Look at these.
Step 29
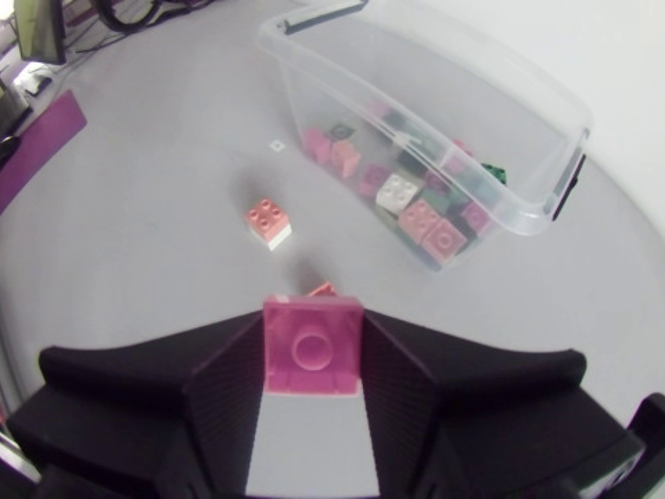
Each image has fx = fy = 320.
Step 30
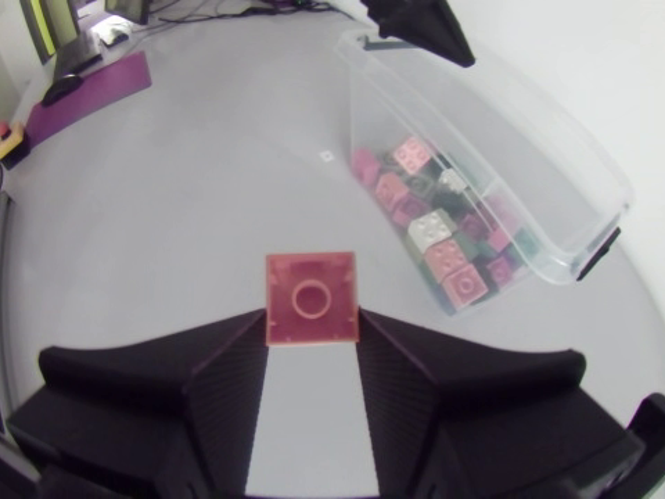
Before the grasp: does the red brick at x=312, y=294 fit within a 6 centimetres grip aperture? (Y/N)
Y.
